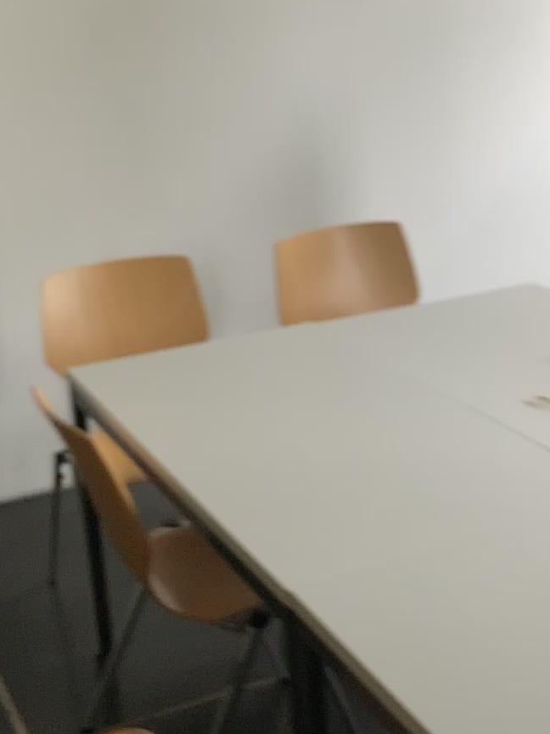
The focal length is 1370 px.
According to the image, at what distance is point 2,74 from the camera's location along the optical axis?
3.85 metres

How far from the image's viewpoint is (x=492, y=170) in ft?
15.2

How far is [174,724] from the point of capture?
2887 millimetres

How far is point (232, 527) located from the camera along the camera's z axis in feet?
7.00

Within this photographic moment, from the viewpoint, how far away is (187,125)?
13.6 ft

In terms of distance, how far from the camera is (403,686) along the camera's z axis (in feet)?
5.46

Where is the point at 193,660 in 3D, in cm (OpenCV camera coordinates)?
(-19, 67, 318)

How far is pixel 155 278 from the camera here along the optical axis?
138 inches

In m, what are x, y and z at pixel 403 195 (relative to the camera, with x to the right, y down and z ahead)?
(0.43, -0.57, 4.53)

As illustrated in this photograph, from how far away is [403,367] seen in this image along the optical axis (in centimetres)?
282

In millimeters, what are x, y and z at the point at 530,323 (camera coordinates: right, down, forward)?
(566, -98, 3042)

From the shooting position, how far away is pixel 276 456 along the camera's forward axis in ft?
7.88
